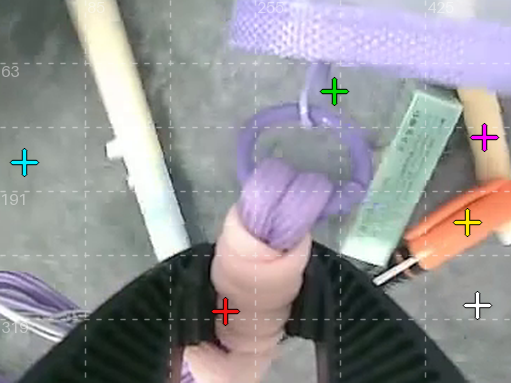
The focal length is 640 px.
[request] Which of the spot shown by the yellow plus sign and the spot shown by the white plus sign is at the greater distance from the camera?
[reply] The spot shown by the white plus sign
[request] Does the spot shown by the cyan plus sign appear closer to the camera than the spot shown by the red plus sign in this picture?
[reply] Nope
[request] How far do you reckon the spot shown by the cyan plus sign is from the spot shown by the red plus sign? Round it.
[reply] 0.12 m
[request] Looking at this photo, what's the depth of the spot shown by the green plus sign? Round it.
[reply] 0.20 m
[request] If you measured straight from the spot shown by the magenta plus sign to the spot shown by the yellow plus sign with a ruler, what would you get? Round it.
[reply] 0.03 m
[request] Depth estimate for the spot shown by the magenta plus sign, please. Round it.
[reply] 0.20 m
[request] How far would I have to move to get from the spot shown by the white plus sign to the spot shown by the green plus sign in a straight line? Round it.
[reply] 0.10 m
